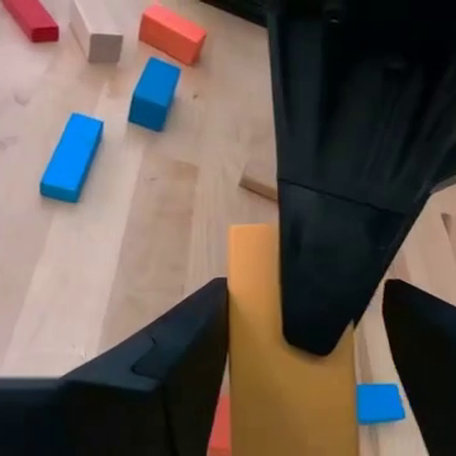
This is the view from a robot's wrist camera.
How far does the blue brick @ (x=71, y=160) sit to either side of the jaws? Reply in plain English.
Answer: It's 15.5 cm to the left.
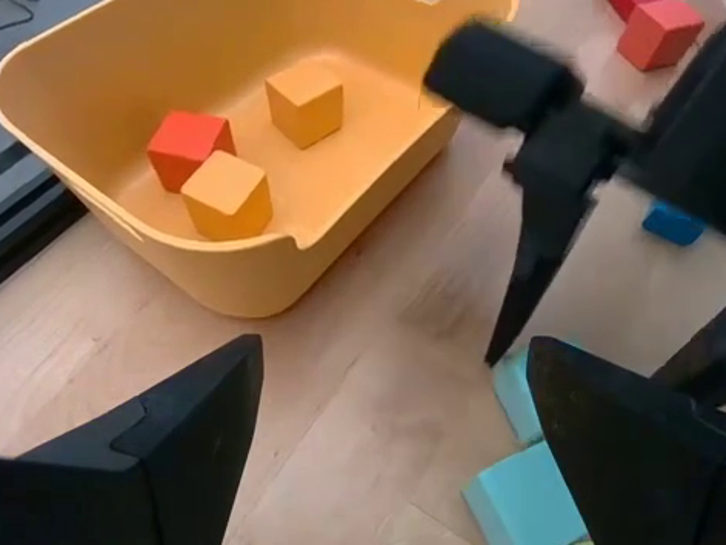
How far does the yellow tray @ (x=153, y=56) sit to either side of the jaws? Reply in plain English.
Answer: It's 10.7 cm to the left.
